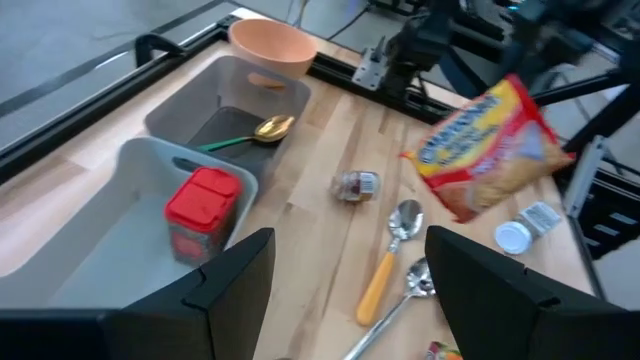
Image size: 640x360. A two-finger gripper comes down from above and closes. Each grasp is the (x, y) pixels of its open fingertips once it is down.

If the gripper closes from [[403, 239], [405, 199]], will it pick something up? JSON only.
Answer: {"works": false, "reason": "slips"}

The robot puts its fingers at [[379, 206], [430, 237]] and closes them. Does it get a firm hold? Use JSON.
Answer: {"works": true}

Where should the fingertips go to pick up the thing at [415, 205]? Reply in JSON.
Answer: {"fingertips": [[383, 212], [423, 231]]}

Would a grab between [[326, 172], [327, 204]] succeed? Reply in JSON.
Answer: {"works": false, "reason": "slips"}

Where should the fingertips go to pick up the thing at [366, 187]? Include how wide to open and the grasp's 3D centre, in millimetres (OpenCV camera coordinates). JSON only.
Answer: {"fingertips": [[324, 184], [381, 200]], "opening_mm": 83, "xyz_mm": [42, 13, 448]}

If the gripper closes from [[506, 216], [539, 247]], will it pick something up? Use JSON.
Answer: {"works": true}

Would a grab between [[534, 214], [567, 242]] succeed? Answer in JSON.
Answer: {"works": false, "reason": "slips"}

